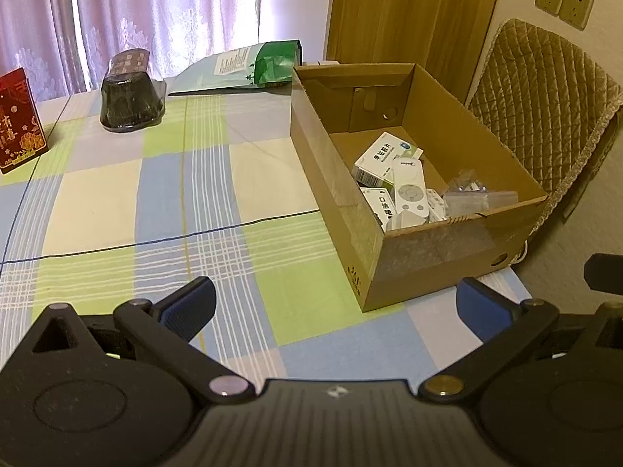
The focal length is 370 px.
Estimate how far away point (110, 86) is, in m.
0.53
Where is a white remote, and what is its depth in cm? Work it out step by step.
Location: (409, 180)
Edge pixels: (393, 189), (425, 187)
Apparent size = √((425 - 393)² + (189 - 187)²) = 32 px
Actual size ≈ 4.1 cm
Distance = focal length · actual size / apparent size = 370 · 4.1 / 32 = 47.4 cm
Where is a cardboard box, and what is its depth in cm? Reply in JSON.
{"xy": [341, 106], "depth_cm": 58.3}
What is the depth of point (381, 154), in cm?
52.8
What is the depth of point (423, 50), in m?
0.93
